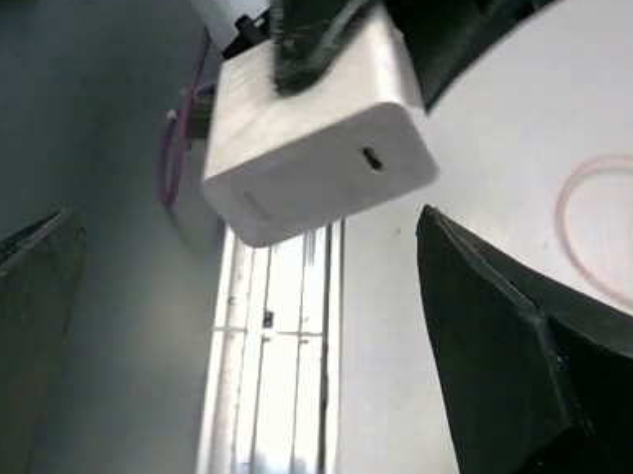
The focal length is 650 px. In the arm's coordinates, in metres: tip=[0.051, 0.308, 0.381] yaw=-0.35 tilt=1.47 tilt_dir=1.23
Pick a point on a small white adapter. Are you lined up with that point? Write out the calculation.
Small white adapter: pixel (306, 160)
Going straight down, the gripper lands at: (338, 465)
Offset right in the image: about 0.015 m (measured parallel to the ground, though from here the point appears left of the landing spot)
Offset up in the image: about 0.014 m
Image right, in the arm's axes = (cos(yaw), sin(yaw)) = (cos(-0.35), sin(-0.35)) = (0.939, -0.343)
Image up, in the arm's axes = (-sin(yaw), cos(yaw)) = (0.343, 0.939)
Move = offset right * image right + offset up * image up = 0.015 * (0.939, -0.343) + 0.014 * (0.343, 0.939) = (0.019, 0.008) m
Target = tip + move = (0.051, 0.308) + (0.019, 0.008) = (0.070, 0.316) m
Length of the move = sqrt(0.019^2 + 0.008^2) = 0.021 m
Lined up (within 0.02 m)? 0.021 >= 0.02, so no
